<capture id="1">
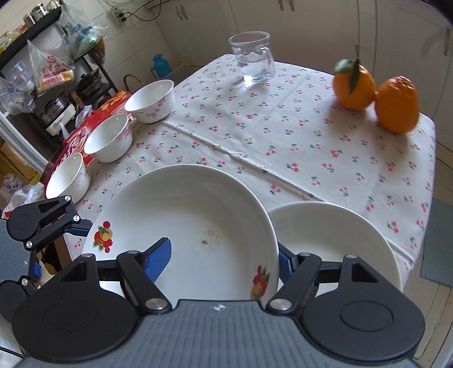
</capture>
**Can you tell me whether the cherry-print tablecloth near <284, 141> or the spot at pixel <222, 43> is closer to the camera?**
cherry-print tablecloth near <284, 141>

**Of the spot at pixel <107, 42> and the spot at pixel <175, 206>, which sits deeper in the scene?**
spot at pixel <107, 42>

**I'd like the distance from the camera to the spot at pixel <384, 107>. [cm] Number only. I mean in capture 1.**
21.6

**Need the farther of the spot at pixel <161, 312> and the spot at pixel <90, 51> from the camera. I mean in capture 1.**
spot at pixel <90, 51>

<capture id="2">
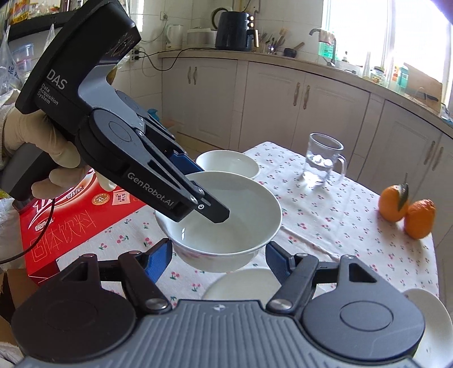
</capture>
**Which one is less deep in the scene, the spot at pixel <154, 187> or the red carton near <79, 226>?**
spot at pixel <154, 187>

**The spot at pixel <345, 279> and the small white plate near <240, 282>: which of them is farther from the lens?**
small white plate near <240, 282>

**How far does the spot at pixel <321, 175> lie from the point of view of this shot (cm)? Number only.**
42.1

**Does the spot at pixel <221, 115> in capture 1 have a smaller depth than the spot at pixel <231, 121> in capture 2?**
Yes

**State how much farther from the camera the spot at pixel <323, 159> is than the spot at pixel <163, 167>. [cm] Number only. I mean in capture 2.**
27.6

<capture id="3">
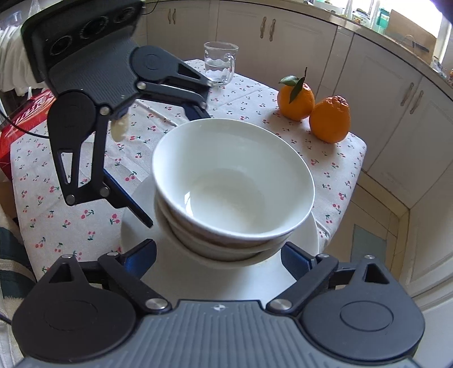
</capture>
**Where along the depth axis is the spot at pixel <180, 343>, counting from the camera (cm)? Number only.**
3.9

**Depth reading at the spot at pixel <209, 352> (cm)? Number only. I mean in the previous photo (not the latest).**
3.7

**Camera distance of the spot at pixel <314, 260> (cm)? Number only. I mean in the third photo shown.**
9.0

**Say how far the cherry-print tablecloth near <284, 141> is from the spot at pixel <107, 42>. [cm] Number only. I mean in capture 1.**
170.5

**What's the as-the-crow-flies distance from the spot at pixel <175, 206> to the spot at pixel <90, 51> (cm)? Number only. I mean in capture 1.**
137.7

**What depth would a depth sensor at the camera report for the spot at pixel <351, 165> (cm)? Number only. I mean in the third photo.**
32.4

